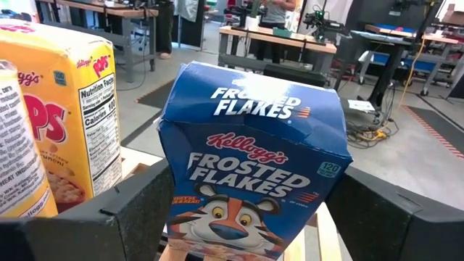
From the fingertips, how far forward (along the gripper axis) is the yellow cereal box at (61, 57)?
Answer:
about 2.7 centimeters
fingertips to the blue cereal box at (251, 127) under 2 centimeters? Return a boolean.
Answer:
false
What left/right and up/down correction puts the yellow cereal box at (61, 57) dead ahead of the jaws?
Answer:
left by 9.6 centimeters / up by 4.8 centimeters
